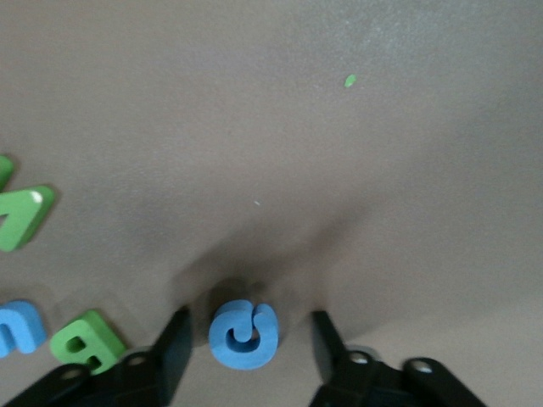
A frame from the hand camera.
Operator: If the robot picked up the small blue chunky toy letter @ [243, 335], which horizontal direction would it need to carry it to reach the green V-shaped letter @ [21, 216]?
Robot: left
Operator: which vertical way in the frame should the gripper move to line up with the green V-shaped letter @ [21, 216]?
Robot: up
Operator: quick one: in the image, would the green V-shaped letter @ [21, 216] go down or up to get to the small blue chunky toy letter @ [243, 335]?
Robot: down
